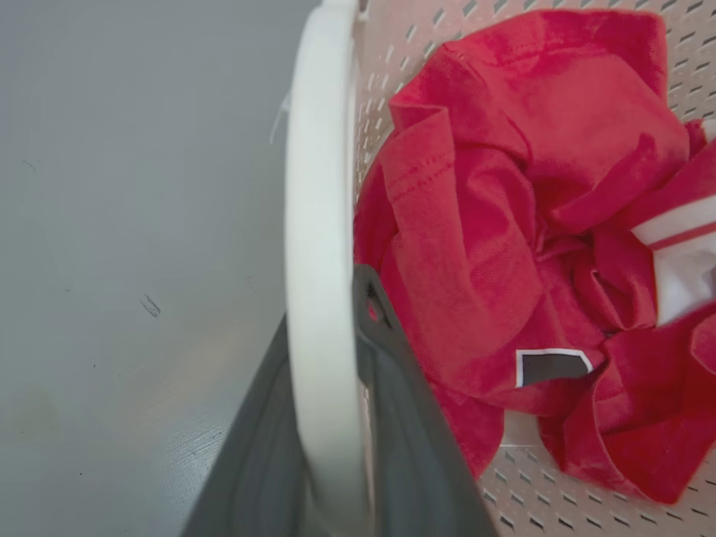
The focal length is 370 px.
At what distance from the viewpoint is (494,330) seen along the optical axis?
0.432 feet

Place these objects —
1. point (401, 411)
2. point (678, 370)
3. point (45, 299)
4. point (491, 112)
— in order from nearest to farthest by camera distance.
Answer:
point (401, 411) → point (491, 112) → point (678, 370) → point (45, 299)

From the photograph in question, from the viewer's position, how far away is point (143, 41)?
235mm

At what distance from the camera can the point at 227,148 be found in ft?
0.77

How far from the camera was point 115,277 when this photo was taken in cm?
21.8

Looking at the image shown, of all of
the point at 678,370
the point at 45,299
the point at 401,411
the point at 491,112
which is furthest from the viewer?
the point at 45,299

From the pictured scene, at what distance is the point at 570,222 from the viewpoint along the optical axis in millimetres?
156

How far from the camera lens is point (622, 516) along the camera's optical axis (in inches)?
6.19

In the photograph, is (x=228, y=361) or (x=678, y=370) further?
(x=228, y=361)

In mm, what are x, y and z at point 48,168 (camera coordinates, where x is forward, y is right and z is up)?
(219, -205, 66)

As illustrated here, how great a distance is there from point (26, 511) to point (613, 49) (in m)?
0.39

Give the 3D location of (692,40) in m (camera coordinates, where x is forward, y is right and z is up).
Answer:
(0.164, 0.150, 0.102)

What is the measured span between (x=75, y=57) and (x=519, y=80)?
0.929ft

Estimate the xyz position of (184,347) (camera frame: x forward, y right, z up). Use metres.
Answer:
(0.219, -0.107, -0.049)

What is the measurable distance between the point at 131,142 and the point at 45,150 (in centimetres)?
5.9

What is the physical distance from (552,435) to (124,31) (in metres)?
0.36

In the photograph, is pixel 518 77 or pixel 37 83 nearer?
pixel 518 77

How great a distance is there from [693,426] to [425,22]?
0.616 feet

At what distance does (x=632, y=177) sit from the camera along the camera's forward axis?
0.468 feet

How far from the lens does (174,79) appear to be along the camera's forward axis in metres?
0.23

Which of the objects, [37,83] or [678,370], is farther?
[37,83]

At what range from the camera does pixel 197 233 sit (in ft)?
0.74

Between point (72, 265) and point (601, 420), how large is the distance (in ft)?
0.97
